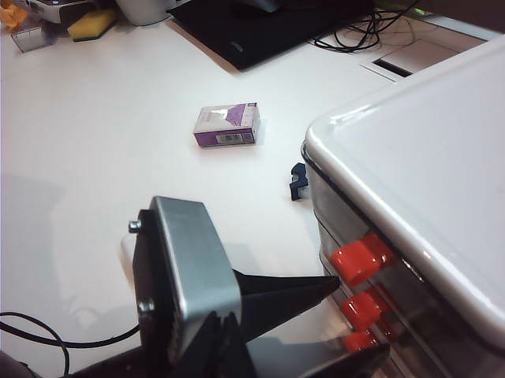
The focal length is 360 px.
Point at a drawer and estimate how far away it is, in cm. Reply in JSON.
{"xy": [426, 165], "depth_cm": 15.3}
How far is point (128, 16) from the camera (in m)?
0.844
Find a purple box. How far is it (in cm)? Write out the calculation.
Pixel: (227, 127)
Edges: (194, 127), (259, 122)
Span in pixels = √((259 - 194)² + (127 - 122)²) = 65 px
Actual span ≈ 8.1 cm
Distance = focal length · actual span / span in pixels = 360 · 8.1 / 65 = 44.9 cm
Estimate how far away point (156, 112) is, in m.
0.550
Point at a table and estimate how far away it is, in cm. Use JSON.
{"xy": [119, 142], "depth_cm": 51.0}
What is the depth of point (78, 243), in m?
0.386
